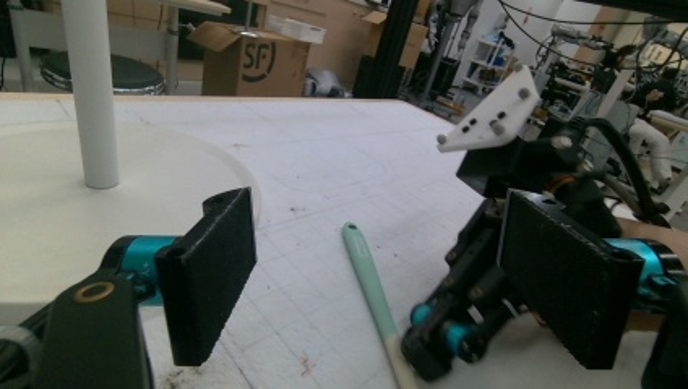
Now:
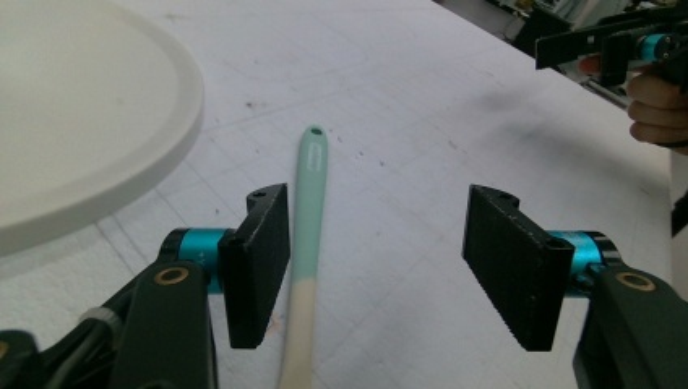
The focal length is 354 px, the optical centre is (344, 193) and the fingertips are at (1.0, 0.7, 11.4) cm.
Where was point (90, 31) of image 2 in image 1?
[183, 159]
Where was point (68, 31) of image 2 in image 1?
[169, 160]
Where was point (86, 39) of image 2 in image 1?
[181, 165]
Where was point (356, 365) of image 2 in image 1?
out of view
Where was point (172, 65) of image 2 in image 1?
[239, 182]
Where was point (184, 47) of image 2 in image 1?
[246, 168]
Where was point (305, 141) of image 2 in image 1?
[348, 234]
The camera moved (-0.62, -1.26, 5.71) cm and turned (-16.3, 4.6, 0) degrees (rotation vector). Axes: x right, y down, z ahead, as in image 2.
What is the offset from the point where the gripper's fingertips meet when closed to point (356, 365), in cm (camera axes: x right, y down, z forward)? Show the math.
Same point in image 1: out of view, so can't triangulate
Depth ~ 12.7 cm
Right of the camera = (x - centre x) * depth / focal length = (356 - 344) * 12.7 / 354 = 0.4 cm
Down from the camera = (y - centre y) * depth / focal length = (365 - 193) * 12.7 / 354 = 6.2 cm
Offset = (right, down, depth) - fingertips = (0.4, 6.2, 12.7) - (1.0, 0.7, 11.4) = (-0.6, 5.5, 1.3) cm
Is that point where the fingertips would close? no
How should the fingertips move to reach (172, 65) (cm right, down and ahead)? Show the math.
Same point in image 1: (239, 182)
Lens distortion: small
Without the rotation = (239, 182) rotated by (16.3, -4.6, 0) degrees = (201, 76)
Disparity in x = 201 - 172 = 29 px
Pixels from centre = 201 - 344 = -143 px
Depth = (focal length * move right - pixels from centre * move ahead) / disparity = (354 * (-0.62) - (-143) * 5.71) / 29 = (-219.48 - (-816.53)) / 29 = 597.05 / 29 = 20.6 cm
Right of the camera = (x - centre x) * depth / focal length = (172 - 344) * 20.6 / 354 = -10.0 cm
Down from the camera = (y - centre y) * depth / focal length = (65 - 193) * 20.6 / 354 = -7.4 cm
Offset = (right, down, depth) - fingertips = (-10.0, -7.4, 20.6) - (1.0, 0.7, 11.4) = (-11.0, -8.1, 9.2) cm
Is that point where the fingertips would close? no
